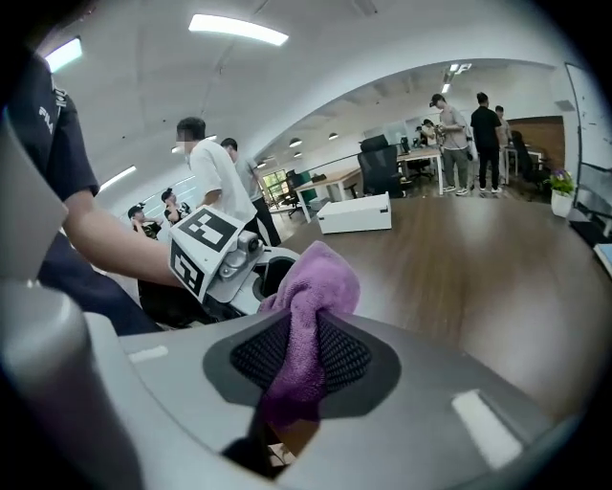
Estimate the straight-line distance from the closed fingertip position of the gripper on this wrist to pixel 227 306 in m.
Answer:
0.087

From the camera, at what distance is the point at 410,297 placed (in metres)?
0.210

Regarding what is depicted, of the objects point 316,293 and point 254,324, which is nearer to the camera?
point 254,324

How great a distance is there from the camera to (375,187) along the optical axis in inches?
66.64

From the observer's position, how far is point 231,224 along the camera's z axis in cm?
17.6

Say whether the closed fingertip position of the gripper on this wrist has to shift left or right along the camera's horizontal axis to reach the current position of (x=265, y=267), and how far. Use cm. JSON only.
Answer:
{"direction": "left", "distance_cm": 4.8}

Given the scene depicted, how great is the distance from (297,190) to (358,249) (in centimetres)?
240.5

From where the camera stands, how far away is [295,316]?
0.316ft

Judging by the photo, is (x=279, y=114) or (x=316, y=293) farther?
(x=279, y=114)

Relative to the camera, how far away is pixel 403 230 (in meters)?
0.383

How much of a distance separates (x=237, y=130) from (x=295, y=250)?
5.786 meters

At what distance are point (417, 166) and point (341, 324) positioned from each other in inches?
175.28

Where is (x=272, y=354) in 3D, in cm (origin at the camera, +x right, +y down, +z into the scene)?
(-2.2, 7.5, 7.8)

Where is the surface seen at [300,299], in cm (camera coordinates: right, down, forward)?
(-0.4, 4.3, 10.0)

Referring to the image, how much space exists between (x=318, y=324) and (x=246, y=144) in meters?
5.759

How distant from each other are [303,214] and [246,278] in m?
3.708

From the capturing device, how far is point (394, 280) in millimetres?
255

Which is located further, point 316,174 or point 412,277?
point 316,174

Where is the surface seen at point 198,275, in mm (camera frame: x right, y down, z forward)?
(-108, 36, 125)

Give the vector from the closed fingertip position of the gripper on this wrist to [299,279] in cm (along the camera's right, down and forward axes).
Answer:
(0.2, -2.2, 0.1)

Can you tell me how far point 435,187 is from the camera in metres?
2.311

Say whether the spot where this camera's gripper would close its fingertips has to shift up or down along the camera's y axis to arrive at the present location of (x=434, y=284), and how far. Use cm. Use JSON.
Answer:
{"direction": "down", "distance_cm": 2.9}

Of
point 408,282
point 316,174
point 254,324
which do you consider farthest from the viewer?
point 316,174

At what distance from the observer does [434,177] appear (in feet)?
9.186

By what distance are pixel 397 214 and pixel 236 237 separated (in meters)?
0.527

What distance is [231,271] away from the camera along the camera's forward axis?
15.0 cm

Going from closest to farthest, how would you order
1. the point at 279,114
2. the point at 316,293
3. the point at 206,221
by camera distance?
1. the point at 316,293
2. the point at 206,221
3. the point at 279,114
